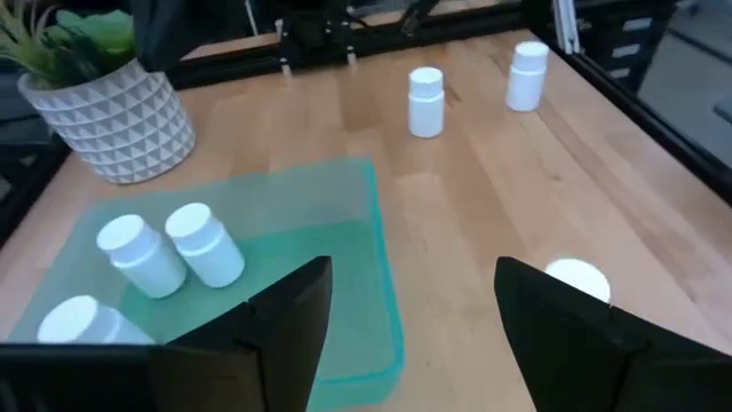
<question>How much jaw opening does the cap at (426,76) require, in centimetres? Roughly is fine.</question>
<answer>Approx. 3 centimetres.</answer>
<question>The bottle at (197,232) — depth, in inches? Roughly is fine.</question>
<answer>Approx. 11 inches.</answer>
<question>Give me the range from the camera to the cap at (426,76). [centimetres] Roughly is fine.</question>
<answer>Approx. 40 centimetres.</answer>
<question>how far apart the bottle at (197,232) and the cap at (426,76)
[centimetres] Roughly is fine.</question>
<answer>Approx. 28 centimetres.</answer>
